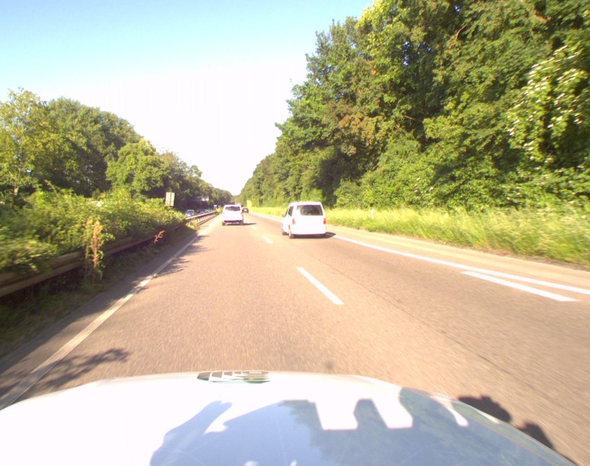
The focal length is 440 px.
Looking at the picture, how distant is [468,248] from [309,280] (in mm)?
8825

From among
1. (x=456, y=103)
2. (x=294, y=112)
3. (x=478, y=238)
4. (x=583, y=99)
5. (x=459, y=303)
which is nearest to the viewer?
(x=459, y=303)

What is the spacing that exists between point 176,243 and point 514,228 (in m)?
11.9

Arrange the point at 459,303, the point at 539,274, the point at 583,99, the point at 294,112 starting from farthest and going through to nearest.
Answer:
the point at 294,112 → the point at 583,99 → the point at 539,274 → the point at 459,303

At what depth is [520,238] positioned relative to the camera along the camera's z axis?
45.4 feet

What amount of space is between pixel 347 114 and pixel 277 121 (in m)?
6.18

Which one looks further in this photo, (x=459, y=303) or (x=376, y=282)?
(x=376, y=282)

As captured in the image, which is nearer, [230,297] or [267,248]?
[230,297]

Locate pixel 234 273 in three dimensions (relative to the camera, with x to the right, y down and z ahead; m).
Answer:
(-1.42, 0.90, 9.77)

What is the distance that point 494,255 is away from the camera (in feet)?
44.7

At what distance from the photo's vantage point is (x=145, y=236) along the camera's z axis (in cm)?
1369

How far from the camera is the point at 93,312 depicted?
597 centimetres

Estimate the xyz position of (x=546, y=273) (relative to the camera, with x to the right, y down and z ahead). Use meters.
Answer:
(5.24, 0.81, 10.42)

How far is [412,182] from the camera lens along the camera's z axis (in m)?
28.6

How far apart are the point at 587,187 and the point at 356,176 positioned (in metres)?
28.3

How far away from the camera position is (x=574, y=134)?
15.6 m

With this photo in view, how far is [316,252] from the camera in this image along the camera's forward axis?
14.5 meters

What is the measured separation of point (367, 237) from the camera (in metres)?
21.2

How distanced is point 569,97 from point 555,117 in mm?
757

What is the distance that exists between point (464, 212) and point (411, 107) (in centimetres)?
1545

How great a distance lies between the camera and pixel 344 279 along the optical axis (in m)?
9.19

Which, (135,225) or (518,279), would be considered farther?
(135,225)

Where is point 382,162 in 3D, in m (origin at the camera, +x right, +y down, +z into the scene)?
(6.19, -5.26, 33.93)
